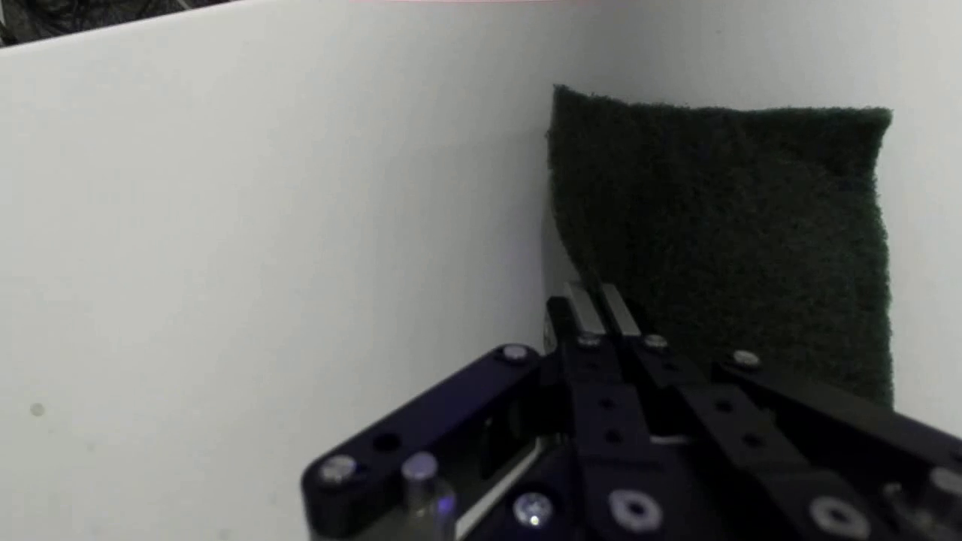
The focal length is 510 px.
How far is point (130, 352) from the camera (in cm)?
18.2
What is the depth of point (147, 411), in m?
0.18
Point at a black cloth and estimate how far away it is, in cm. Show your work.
Location: (736, 225)
Edge pixels: (559, 235), (888, 258)
Apparent size = sqrt((888 - 559)^2 + (258 - 235)^2) = 330 px
Actual size ≈ 11.3 cm
Depth = focal length * actual size / apparent size = 510 * 11.3 / 330 = 17.5 cm
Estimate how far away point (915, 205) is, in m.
0.18
